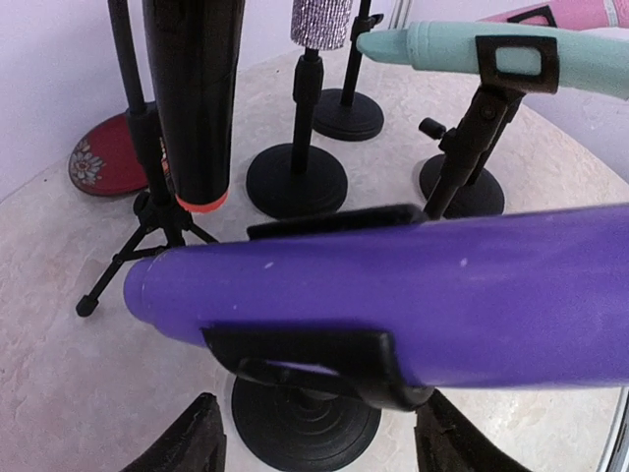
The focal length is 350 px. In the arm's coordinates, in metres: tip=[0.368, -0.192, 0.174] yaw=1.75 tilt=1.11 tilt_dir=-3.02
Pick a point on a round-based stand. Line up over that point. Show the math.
Round-based stand: pixel (296, 432)
Going straight down, the gripper lands at: (319, 408)
Offset right in the picture ≈ 0.000 m
Offset up in the picture ≈ 0.007 m (as if seen from straight overhead; perspective puts the point's pixel below the landing spot)
Picture right, in the arm's axes = (cos(yaw), sin(yaw)) = (cos(1.75), sin(1.75)) = (-0.178, 0.984)
Picture up, in the arm's axes = (-sin(yaw), cos(yaw)) = (-0.984, -0.178)
Move = offset right × picture right + offset up × picture up = 0.000 × (-0.178, 0.984) + 0.007 × (-0.984, -0.178) = (-0.007, -0.001) m
Goal = tip + move = (0.368, -0.192) + (-0.007, -0.001) = (0.361, -0.193) m
Length of the move = √((-0.007)² + (-0.001)²) = 0.007 m
Lined up to begin with (within 0.02 m)? 0.007 < 0.02, so yes
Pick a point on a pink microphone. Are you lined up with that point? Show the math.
Pink microphone: pixel (577, 15)
Going straight down, the gripper lands at: (319, 408)
Offset right in the picture ≈ 0.224 m
Offset up in the picture ≈ 0.252 m
Picture right, in the arm's axes = (cos(yaw), sin(yaw)) = (cos(1.75), sin(1.75)) = (-0.178, 0.984)
Picture up, in the arm's axes = (-sin(yaw), cos(yaw)) = (-0.984, -0.178)
Move = offset right × picture right + offset up × picture up = 0.224 × (-0.178, 0.984) + 0.252 × (-0.984, -0.178) = (-0.288, 0.176) m
Goal = tip + move = (0.368, -0.192) + (-0.288, 0.176) = (0.080, -0.016) m
Length of the move = √((-0.288)² + 0.176²) = 0.338 m
Lined up (within 0.02 m)? 0.338 ≥ 0.02, so no
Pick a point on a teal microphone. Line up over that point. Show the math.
Teal microphone: pixel (442, 46)
Going straight down, the gripper lands at: (319, 408)
Offset right in the picture ≈ 0.067 m
Offset up in the picture ≈ 0.163 m
Picture right, in the arm's axes = (cos(yaw), sin(yaw)) = (cos(1.75), sin(1.75)) = (-0.178, 0.984)
Picture up, in the arm's axes = (-sin(yaw), cos(yaw)) = (-0.984, -0.178)
Move = offset right × picture right + offset up × picture up = 0.067 × (-0.178, 0.984) + 0.163 × (-0.984, -0.178) = (-0.172, 0.037) m
Goal = tip + move = (0.368, -0.192) + (-0.172, 0.037) = (0.196, -0.155) m
Length of the move = √((-0.172)² + 0.037²) = 0.176 m
Lined up to begin with (within 0.02 m)? 0.176 ≥ 0.02, so no
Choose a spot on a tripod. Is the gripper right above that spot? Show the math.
Tripod: pixel (158, 210)
Going straight down, the gripper lands at: (319, 408)
Offset right in the picture ≈ -0.109 m
Offset up in the picture ≈ 0.147 m
Picture right, in the arm's axes = (cos(yaw), sin(yaw)) = (cos(1.75), sin(1.75)) = (-0.178, 0.984)
Picture up, in the arm's axes = (-sin(yaw), cos(yaw)) = (-0.984, -0.178)
Move = offset right × picture right + offset up × picture up = -0.109 × (-0.178, 0.984) + 0.147 × (-0.984, -0.178) = (-0.125, -0.133) m
Goal = tip + move = (0.368, -0.192) + (-0.125, -0.133) = (0.243, -0.325) m
Length of the move = √((-0.125)² + (-0.133)²) = 0.183 m
Lined up (within 0.02 m)? 0.183 ≥ 0.02, so no
